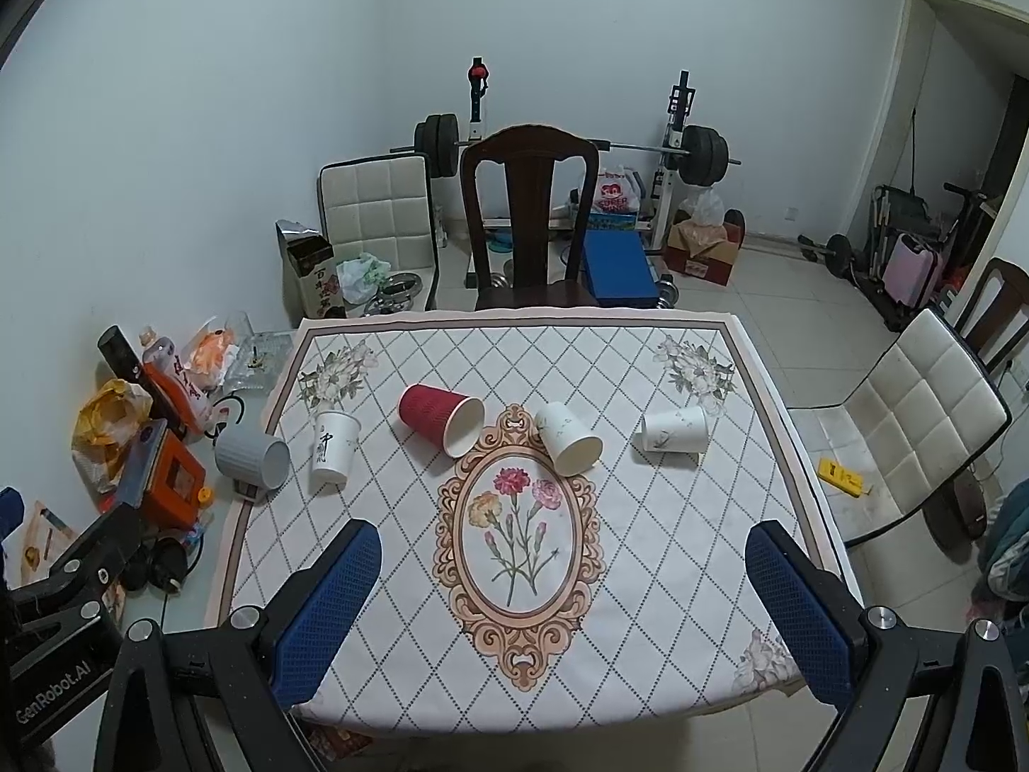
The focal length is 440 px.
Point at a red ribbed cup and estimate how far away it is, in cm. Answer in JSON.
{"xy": [440, 417], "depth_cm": 57.4}
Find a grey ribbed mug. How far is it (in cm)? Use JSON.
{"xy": [252, 460], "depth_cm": 50.5}
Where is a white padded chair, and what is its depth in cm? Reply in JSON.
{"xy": [914, 428], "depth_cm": 88.1}
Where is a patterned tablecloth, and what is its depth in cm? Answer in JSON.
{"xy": [638, 555], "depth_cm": 54.0}
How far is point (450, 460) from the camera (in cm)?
62.0
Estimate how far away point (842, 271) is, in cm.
254.8
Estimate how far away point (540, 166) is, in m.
1.212
